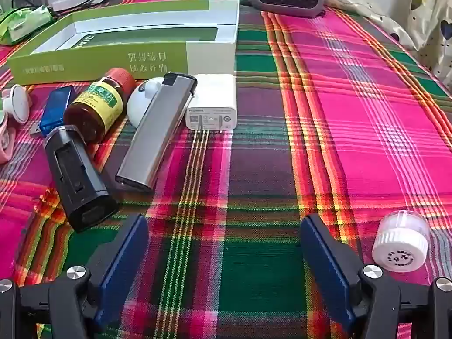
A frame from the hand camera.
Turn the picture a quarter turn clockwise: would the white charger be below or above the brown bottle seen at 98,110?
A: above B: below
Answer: B
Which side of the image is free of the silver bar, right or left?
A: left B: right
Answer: B
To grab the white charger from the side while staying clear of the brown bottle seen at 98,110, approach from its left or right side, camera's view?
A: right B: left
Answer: A
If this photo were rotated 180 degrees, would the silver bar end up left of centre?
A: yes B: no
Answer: B
